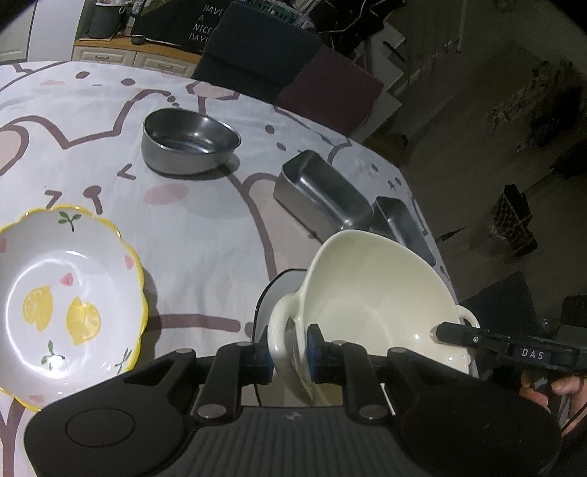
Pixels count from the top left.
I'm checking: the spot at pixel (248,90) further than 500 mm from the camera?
yep
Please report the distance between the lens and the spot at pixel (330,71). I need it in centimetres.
approximately 147.3 cm
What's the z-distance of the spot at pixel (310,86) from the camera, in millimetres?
approximately 1546 mm
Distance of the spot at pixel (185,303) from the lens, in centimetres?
approximately 22.5 cm
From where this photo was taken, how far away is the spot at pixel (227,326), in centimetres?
approximately 23.8 cm
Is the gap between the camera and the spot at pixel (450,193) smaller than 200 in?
yep
